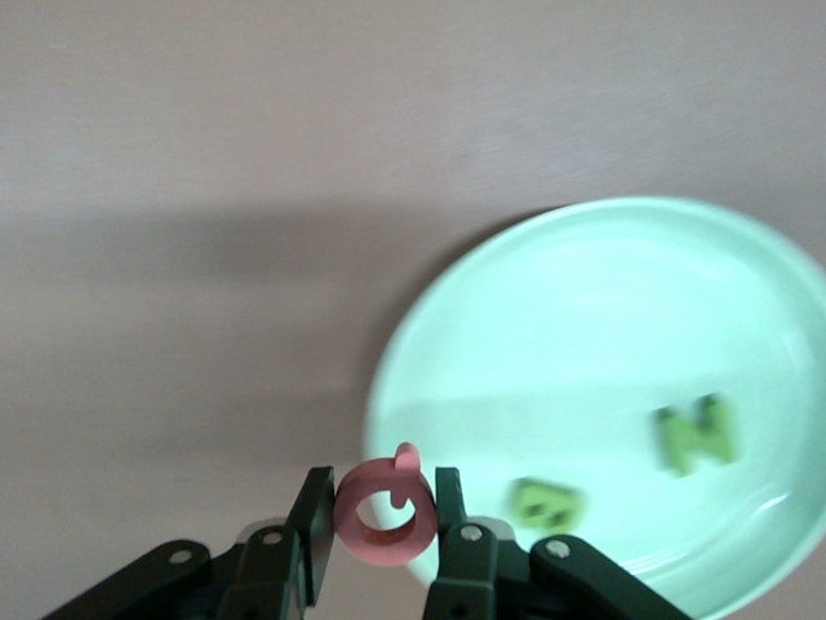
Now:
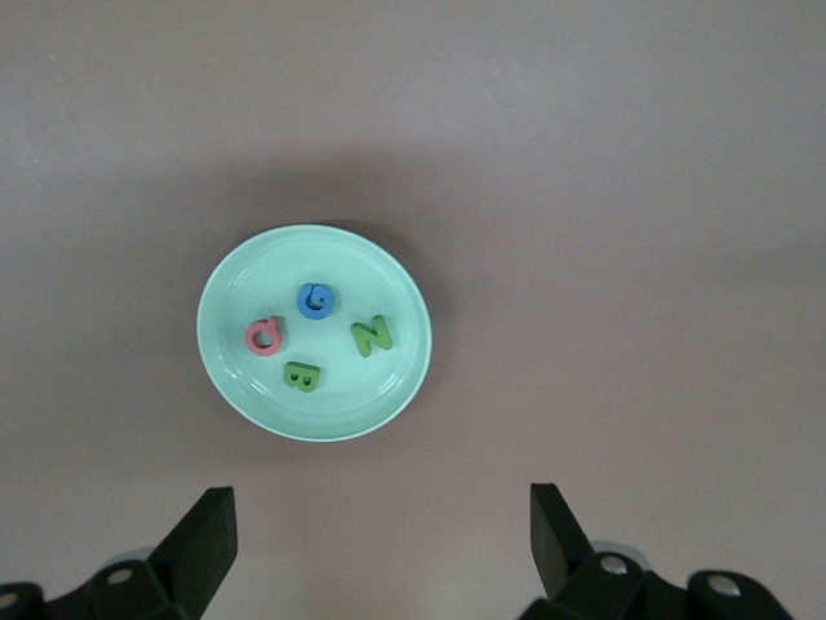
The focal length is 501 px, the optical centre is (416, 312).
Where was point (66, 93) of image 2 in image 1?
out of view
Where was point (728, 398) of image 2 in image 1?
out of view
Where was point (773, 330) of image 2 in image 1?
out of view
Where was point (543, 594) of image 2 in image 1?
on the gripper
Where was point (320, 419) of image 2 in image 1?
hidden
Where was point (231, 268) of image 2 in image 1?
[456, 283]
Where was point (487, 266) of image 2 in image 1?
out of view
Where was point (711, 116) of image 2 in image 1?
out of view
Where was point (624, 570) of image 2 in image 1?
on the gripper
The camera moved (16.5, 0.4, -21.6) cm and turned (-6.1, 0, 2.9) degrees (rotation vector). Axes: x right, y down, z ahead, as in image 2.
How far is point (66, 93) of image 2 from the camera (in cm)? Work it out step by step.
In image 1: out of view, so can't triangulate
Depth ≈ 38.6 cm
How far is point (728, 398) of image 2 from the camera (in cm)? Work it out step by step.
In image 1: out of view, so can't triangulate
Depth ≈ 46.6 cm
